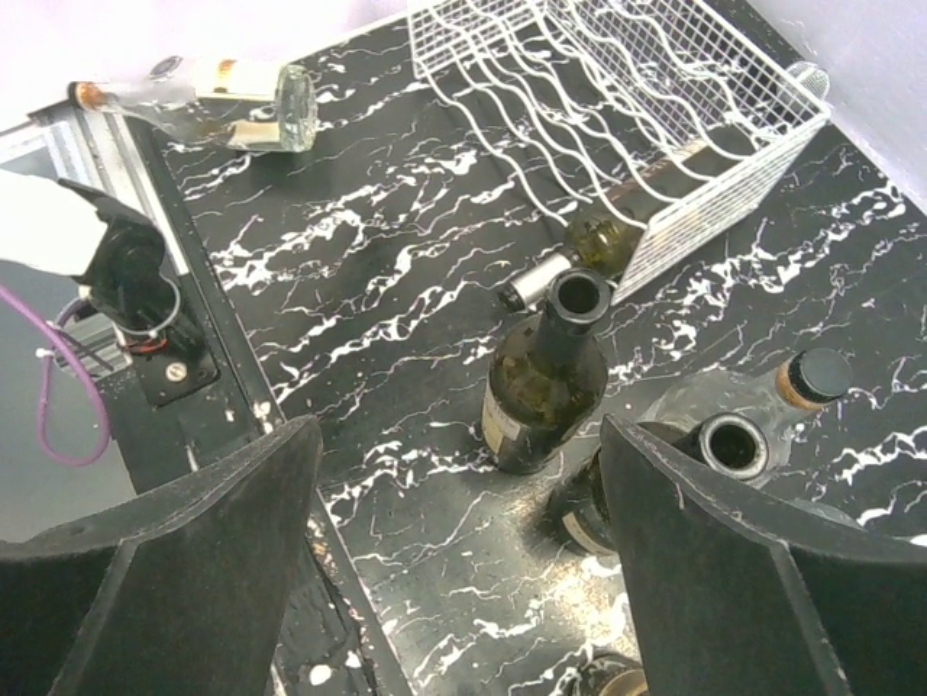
Question: If I flick the rack @ x=664, y=73 sideways toward whichever left-or-right border of the image is closest, does it go left or right?
Answer: right

Question: Interpolating halfway from the wine bottle @ x=239, y=105 toward the dark bottle @ x=548, y=370, is the new point to the right or left of where you started?
Answer: right

Question: If a zoomed-in crop is centered on the wine bottle @ x=239, y=105 and I want it on the label @ x=500, y=428 instead, which way do I slide the crop, left or right?
Answer: right

Question: Would the wine bottle @ x=239, y=105 have a bigger row number than the dark bottle @ x=548, y=370 in an image array where row 0 is the top?
Answer: no

Question: If a sensor reports each object's distance from the lens in meters, which reading would be higher, the dark bottle @ x=548, y=370 or the wine bottle @ x=239, y=105?
Answer: the wine bottle

